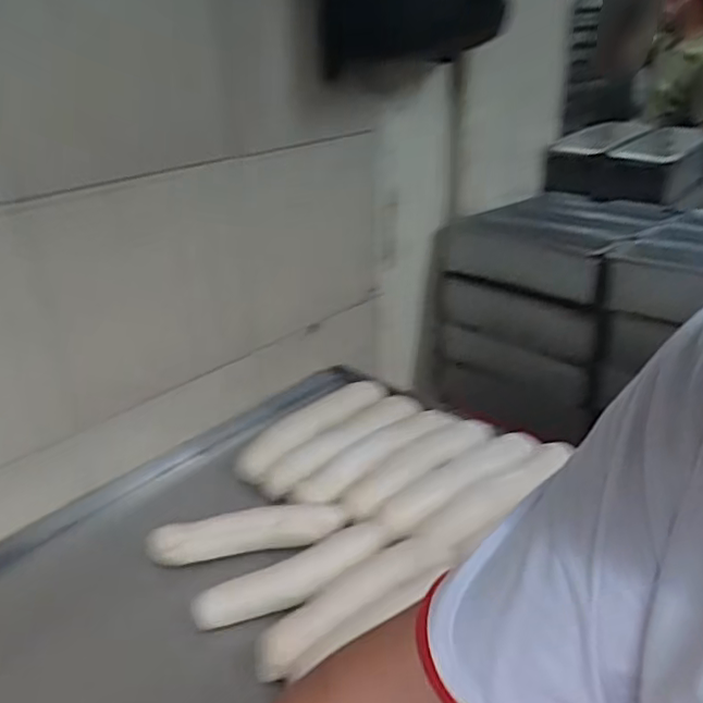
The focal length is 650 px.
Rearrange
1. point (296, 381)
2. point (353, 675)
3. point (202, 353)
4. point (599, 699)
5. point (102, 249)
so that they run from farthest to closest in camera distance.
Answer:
point (296, 381) > point (202, 353) > point (102, 249) > point (353, 675) > point (599, 699)

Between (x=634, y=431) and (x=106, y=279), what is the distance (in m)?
0.850

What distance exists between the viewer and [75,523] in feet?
2.822

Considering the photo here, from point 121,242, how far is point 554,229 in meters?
0.815

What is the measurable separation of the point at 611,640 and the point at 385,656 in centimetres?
12.8

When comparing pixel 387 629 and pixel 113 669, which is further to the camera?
pixel 113 669

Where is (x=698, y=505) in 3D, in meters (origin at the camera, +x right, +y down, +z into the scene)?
(0.127, 0.056, 0.238)

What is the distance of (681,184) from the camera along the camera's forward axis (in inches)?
58.09

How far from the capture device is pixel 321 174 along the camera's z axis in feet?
3.464

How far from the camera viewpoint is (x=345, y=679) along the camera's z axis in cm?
34.8

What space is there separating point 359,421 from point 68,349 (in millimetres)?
448

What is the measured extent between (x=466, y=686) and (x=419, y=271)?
42.31 inches

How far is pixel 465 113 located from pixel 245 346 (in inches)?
26.33

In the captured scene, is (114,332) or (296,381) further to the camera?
(296,381)

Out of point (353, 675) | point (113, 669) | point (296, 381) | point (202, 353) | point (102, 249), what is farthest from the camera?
point (296, 381)

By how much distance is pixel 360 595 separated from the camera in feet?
2.299

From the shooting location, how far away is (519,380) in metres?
1.287

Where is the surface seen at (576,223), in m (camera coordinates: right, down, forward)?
(0.459, -0.261, 1.329)

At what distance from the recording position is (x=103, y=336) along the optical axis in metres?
0.992

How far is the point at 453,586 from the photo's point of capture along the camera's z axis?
1.105ft

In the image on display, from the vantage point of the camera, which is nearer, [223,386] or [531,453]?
[531,453]

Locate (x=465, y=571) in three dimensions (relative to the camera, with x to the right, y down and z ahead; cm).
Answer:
(5.9, 11.4, 33.7)

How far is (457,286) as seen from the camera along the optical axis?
1.302 meters
